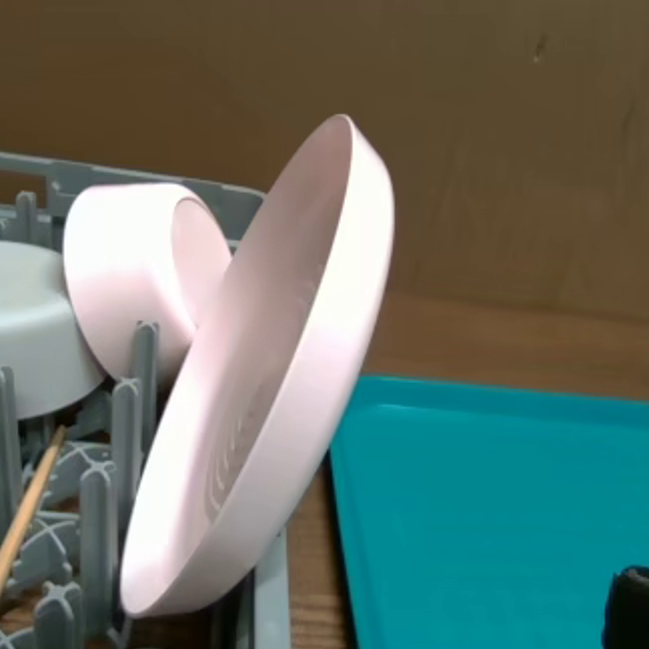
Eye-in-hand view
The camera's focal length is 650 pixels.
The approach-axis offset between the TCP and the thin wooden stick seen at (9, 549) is 5 inches.
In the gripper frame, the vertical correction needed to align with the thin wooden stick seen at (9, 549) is 4 inches down.
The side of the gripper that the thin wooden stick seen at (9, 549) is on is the left.
